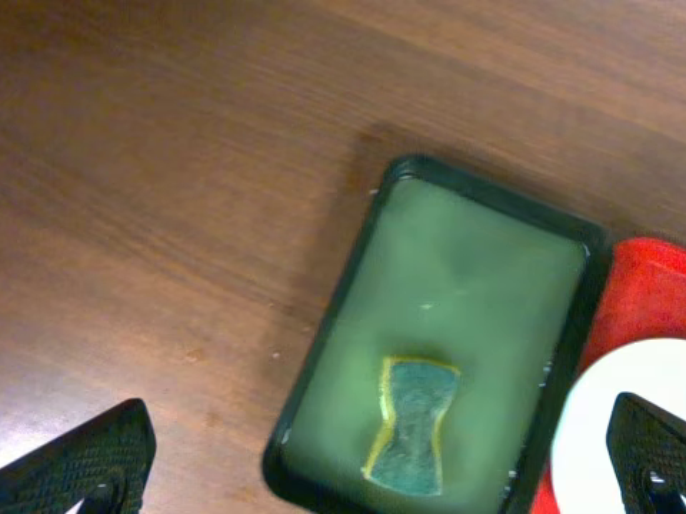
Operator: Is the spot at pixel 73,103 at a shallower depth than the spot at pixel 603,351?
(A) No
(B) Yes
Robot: A
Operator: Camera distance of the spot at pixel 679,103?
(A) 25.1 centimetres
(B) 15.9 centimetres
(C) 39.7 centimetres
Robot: C
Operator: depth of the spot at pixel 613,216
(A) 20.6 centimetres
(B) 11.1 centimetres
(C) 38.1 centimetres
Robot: C
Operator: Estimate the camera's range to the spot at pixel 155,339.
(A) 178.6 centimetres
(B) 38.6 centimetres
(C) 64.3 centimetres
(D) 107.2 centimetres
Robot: B
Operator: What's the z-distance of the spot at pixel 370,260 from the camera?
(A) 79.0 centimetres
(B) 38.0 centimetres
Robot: B
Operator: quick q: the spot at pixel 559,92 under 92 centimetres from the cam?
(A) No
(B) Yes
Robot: B
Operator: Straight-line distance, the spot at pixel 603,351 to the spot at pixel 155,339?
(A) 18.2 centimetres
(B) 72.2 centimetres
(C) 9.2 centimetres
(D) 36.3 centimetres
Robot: D
